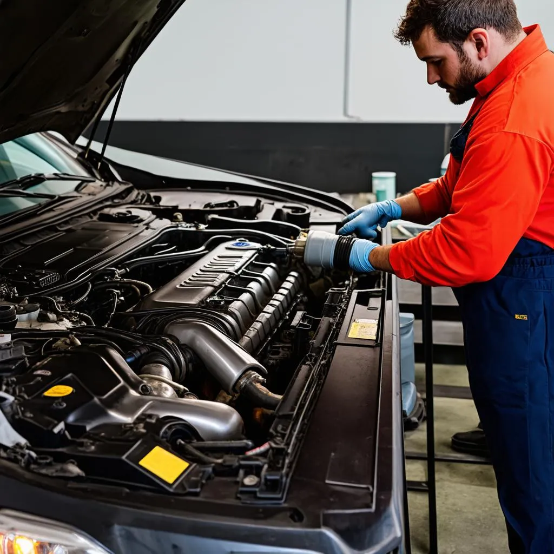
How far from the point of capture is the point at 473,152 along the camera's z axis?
4.49ft

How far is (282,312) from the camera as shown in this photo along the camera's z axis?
1.79m

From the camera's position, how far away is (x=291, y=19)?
4.32 meters

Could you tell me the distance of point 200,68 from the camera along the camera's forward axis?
179 inches

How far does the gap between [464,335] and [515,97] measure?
0.63m

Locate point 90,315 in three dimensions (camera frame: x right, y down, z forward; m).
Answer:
(-0.51, 0.10, 1.67)

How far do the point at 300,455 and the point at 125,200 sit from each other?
5.97 feet

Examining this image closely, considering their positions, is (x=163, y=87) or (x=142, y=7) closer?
(x=142, y=7)

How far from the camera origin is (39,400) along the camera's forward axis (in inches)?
41.4

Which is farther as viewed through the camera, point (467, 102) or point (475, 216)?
point (467, 102)

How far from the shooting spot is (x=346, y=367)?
4.19 ft

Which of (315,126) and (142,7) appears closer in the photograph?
(142,7)

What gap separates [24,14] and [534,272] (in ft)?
4.31

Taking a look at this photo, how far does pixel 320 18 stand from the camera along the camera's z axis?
427 centimetres

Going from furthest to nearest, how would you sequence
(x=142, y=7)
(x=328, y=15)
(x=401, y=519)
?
1. (x=328, y=15)
2. (x=142, y=7)
3. (x=401, y=519)

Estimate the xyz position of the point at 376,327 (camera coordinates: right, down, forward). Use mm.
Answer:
(244, 123, 1487)

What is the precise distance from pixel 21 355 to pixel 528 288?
1.14m

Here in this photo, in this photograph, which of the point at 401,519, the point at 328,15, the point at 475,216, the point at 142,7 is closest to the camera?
the point at 401,519

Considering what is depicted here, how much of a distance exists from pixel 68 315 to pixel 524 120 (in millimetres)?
1141

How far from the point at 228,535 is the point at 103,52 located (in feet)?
5.13

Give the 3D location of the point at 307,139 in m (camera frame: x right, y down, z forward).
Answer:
(0.22, -1.02, 4.54)

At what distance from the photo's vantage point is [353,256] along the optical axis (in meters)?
1.64

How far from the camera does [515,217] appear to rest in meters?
1.32
